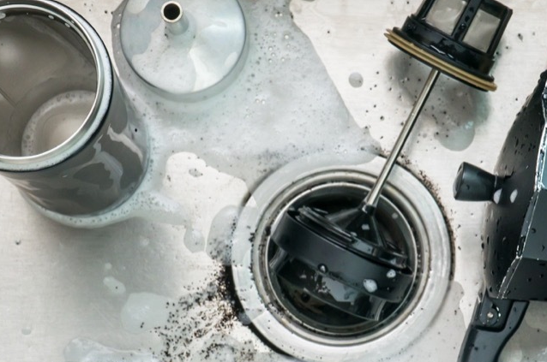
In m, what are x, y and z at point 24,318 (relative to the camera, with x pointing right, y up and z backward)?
(-0.19, -0.11, -0.66)

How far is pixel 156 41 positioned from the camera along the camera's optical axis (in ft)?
2.12

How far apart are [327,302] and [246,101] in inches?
6.7

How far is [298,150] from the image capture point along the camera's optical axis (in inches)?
25.8

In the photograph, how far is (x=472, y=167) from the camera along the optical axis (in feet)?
1.79

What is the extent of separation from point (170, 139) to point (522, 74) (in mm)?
273

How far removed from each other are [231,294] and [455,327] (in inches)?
6.7

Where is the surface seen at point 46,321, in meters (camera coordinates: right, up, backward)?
(-0.17, -0.11, -0.66)

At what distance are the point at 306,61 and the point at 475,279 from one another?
0.21m

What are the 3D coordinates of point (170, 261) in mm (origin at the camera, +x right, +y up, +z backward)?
(-78, -62, -654)

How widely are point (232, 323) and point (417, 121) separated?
208 millimetres

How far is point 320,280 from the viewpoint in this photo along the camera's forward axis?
590 millimetres

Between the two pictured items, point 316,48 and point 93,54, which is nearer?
point 93,54

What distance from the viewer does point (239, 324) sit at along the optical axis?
25.3 inches

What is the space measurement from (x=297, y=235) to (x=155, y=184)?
0.15 metres

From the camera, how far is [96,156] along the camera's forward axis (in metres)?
0.57

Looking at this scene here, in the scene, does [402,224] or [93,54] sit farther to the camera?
[402,224]

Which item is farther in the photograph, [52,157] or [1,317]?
[1,317]

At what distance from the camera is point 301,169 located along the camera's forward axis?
25.7 inches

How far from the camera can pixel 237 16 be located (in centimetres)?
65

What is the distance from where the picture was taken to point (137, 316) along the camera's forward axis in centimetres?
65
